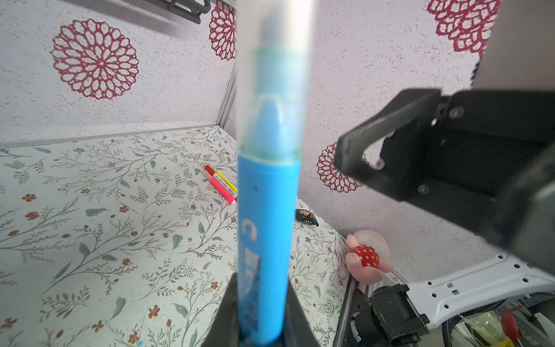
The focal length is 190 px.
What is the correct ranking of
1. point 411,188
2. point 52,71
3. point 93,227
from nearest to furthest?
point 411,188
point 93,227
point 52,71

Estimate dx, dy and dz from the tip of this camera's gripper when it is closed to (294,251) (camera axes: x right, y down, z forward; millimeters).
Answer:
(92, 152, 432)

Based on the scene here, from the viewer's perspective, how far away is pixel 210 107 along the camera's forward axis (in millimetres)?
817

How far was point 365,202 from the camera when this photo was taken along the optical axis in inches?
25.95

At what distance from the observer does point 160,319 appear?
0.992 feet

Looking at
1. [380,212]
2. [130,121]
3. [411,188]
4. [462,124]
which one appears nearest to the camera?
[462,124]

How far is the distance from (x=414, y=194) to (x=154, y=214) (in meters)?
0.454

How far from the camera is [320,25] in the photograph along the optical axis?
1.997 ft

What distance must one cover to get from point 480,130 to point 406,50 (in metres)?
0.564

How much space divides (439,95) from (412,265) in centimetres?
71.3

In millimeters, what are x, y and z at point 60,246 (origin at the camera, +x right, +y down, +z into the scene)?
(-323, 114, 313)

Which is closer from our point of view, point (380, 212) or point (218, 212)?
point (218, 212)

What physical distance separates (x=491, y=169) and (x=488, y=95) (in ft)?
0.114

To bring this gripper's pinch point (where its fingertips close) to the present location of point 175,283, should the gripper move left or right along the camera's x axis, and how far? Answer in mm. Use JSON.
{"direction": "left", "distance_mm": 152}

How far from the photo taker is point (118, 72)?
1.639 feet

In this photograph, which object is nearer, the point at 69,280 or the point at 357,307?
the point at 69,280

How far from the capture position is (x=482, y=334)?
587 mm

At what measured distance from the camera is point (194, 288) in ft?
1.168

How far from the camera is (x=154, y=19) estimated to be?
48.8cm

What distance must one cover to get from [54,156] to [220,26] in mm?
558

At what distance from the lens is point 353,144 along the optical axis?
0.091 meters

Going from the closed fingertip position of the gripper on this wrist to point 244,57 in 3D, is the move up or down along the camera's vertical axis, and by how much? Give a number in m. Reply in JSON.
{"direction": "up", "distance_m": 0.072}

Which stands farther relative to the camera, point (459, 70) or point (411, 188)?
point (459, 70)

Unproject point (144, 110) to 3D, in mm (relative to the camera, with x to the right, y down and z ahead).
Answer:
(-367, -180, 615)

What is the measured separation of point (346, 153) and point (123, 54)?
0.608 meters

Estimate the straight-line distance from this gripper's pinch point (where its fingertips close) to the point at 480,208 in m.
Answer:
0.117

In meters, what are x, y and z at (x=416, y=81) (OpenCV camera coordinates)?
(0.413, -0.224, 0.515)
